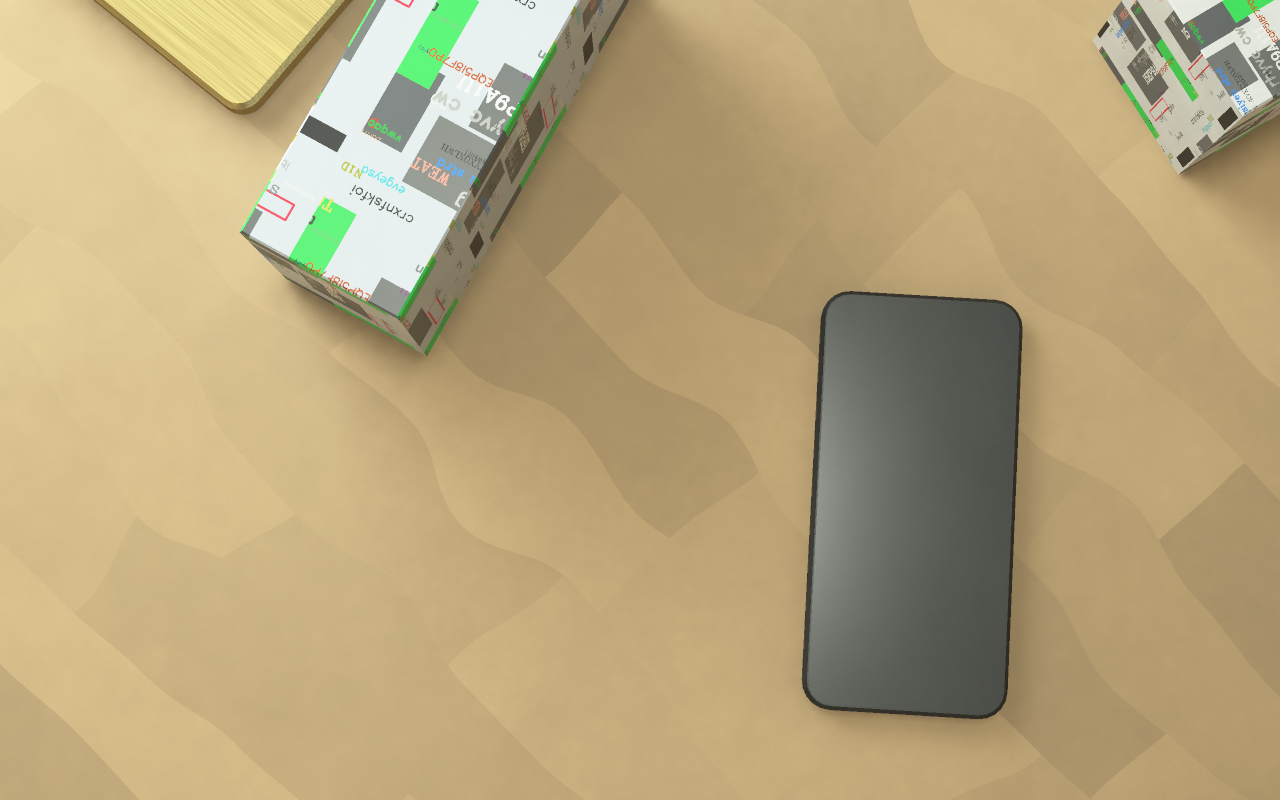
the phone located at column 913, row 505 depth value:
31.9 in
sensor-to-point at column 649, row 24 distance:
33.1 in
measured depth of the point at column 341, row 513:
32.2 in
the point at column 231, row 69 camera range:
32.6 in
